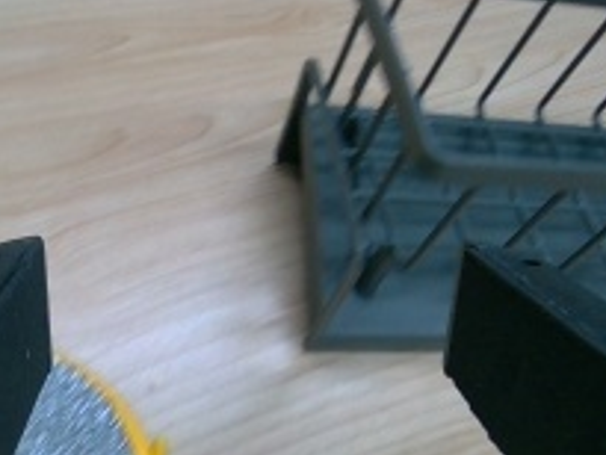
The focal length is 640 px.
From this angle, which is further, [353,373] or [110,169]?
[110,169]

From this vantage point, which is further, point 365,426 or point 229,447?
point 365,426

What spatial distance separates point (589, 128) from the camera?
12.12 inches

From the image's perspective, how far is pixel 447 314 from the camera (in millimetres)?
249

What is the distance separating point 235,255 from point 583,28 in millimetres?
300

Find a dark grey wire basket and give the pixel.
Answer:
[598, 169]

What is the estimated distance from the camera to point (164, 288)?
0.773 ft

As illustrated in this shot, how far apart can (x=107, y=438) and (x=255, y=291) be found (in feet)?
0.306

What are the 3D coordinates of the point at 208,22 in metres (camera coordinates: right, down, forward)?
(-0.051, -0.108, 0.337)

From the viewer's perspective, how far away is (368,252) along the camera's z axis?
22.1 centimetres

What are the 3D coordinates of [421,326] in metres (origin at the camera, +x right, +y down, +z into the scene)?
(0.042, 0.037, 0.245)

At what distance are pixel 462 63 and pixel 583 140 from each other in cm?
9.9

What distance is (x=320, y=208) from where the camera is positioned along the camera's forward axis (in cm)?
24.1

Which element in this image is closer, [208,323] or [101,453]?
[101,453]

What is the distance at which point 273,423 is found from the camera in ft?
0.717

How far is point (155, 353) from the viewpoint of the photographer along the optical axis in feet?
0.720

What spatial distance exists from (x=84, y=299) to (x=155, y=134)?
8.9 cm

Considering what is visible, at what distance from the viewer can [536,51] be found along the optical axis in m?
0.407
